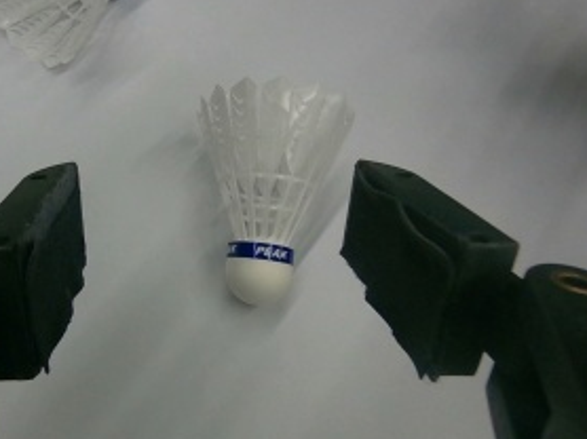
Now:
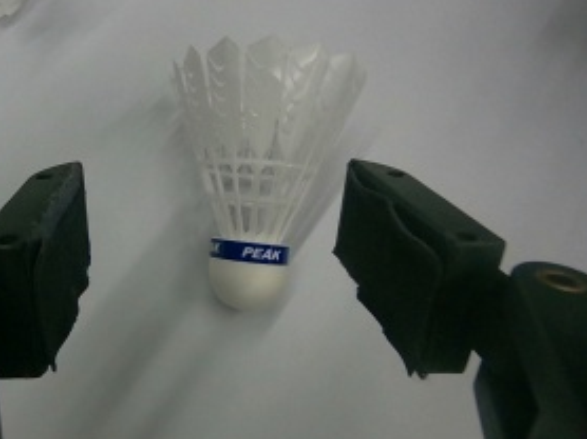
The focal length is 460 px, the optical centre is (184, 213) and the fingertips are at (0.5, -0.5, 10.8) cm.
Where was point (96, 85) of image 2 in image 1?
[130, 121]
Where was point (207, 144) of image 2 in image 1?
[227, 163]
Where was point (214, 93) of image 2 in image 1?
[235, 121]
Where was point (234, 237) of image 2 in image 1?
[248, 238]
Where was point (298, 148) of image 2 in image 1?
[302, 167]
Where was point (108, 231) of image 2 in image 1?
[136, 240]
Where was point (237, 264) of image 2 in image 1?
[250, 262]
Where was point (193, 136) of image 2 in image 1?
[215, 158]
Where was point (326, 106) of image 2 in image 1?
[324, 132]
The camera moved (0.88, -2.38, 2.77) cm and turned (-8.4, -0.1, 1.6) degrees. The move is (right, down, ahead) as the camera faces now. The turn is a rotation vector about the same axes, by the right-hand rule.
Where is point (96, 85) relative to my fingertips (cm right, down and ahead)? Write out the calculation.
In image 1: (130, 121)
Lens distortion: small
Corrected for the turn = (130, 121) rotated by (8.4, 0.1, -1.6) degrees = (125, 50)
Disparity in y = 50 - 85 = -35 px
Pixels from centre = 50 - 213 = -163 px
Depth = (focal length × move down - pixels from centre × move ahead) / disparity = (460 × (-2.38) - (-163) × 2.77) / (-35) = (-1094.8 - (-451.51)) / (-35) = -643.29 / (-35) = 18.4 cm
Right of the camera = (x - centre x) × depth / focal length = (96 - 184) × 18.4 / 460 = -3.5 cm
Down from the camera = (y - centre y) × depth / focal length = (85 - 213) × 18.4 / 460 = -5.1 cm
From the fingertips = (right, down, depth) - fingertips = (-3.5, -5.1, 18.4) - (0.5, -0.5, 10.8) = (-4.0, -4.6, 7.6) cm
Between the fingers? no
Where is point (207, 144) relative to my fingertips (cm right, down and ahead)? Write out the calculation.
In image 1: (227, 163)
Lens distortion: small
Corrected for the turn = (227, 163) rotated by (8.4, 0.1, -1.6) degrees = (227, 92)
Disparity in y = 92 - 144 = -52 px
Pixels from centre = 92 - 213 = -121 px
Depth = (focal length × move down - pixels from centre × move ahead) / disparity = (460 × (-2.38) - (-121) × 2.77) / (-52) = (-1094.8 - (-335.17)) / (-52) = -759.63 / (-52) = 14.6 cm
Right of the camera = (x - centre x) × depth / focal length = (207 - 184) × 14.6 / 460 = 0.7 cm
Down from the camera = (y - centre y) × depth / focal length = (144 - 213) × 14.6 / 460 = -2.2 cm
From the fingertips = (right, down, depth) - fingertips = (0.7, -2.2, 14.6) - (0.5, -0.5, 10.8) = (0.2, -1.7, 3.8) cm
Between the fingers? no
